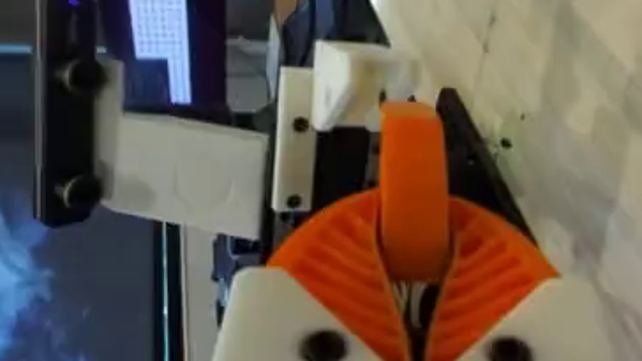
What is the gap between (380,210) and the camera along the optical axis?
0.178 meters

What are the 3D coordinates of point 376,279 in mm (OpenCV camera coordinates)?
(14, 25, 164)

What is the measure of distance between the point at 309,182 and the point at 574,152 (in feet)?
0.589

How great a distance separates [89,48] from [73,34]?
1.1 cm

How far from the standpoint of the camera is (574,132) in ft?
1.287

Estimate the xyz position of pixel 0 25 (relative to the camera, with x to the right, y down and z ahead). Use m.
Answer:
(-1.342, -0.659, 2.921)

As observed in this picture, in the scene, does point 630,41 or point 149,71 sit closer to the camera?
point 630,41

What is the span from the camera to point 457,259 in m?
0.167

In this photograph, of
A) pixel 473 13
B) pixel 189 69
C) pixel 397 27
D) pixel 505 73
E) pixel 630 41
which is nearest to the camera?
pixel 630 41

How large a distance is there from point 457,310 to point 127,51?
1.991 metres

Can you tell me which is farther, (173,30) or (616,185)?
(173,30)

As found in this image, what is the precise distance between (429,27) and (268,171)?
1.129 ft

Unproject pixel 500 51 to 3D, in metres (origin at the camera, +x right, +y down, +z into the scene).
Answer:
(0.137, -0.099, 0.482)

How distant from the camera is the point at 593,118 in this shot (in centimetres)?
37.1

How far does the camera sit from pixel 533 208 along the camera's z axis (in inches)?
17.51

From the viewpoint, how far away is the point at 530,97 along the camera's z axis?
1.448ft

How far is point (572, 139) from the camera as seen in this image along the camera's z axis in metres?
0.395

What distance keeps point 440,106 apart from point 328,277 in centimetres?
43.5

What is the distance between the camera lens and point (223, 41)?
2007mm

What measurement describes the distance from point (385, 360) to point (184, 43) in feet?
6.412

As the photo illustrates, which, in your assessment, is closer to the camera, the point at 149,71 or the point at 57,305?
the point at 149,71

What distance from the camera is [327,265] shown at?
0.167m

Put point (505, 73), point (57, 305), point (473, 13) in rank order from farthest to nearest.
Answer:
point (57, 305), point (473, 13), point (505, 73)
